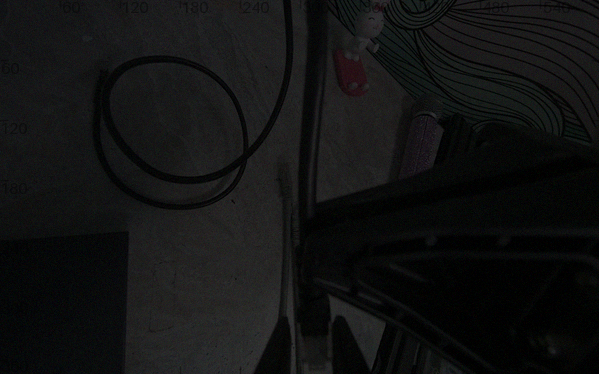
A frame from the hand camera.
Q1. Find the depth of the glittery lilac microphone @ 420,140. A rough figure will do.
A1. Roughly 38 centimetres.

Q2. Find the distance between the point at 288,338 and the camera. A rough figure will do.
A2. Roughly 8 centimetres.

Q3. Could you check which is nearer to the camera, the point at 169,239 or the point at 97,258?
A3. The point at 97,258.

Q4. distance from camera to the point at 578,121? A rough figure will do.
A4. Roughly 42 centimetres.

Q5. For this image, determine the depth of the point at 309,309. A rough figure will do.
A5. Roughly 8 centimetres.

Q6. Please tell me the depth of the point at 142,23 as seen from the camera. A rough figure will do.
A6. Roughly 29 centimetres.

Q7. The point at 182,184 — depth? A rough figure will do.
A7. Roughly 26 centimetres.

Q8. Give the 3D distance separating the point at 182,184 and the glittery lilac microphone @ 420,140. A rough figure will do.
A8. Roughly 34 centimetres.

